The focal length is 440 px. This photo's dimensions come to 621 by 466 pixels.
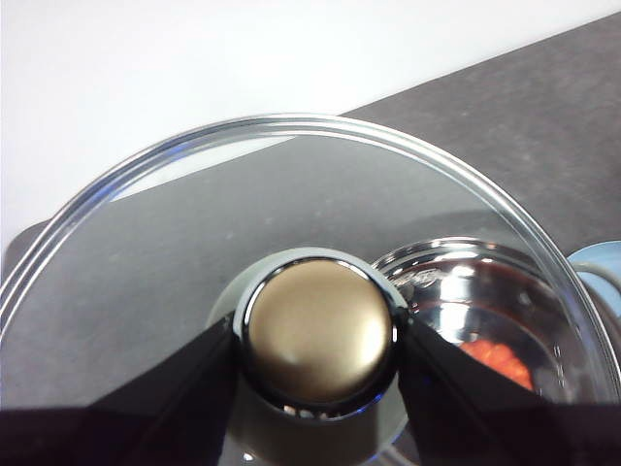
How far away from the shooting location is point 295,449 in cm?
11.1

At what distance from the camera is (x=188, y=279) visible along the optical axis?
65.8 centimetres

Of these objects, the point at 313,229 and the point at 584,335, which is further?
the point at 313,229

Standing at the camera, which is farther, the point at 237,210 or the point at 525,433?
the point at 237,210

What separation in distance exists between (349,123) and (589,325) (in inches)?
4.74

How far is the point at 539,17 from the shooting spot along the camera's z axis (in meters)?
0.888

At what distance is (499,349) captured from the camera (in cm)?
39.2

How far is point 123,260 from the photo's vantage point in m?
0.710

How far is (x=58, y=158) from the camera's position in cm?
71.6

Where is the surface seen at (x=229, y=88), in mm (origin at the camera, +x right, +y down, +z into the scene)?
(-149, -244, 743)

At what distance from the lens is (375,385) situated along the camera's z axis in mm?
104

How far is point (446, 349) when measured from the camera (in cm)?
10.1

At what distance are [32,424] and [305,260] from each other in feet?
0.235

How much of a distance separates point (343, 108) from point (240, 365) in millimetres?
793

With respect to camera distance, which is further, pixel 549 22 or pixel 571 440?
pixel 549 22

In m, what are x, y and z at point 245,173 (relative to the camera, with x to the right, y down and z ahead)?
(-0.131, -0.110, 0.802)

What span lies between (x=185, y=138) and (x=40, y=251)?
67 mm
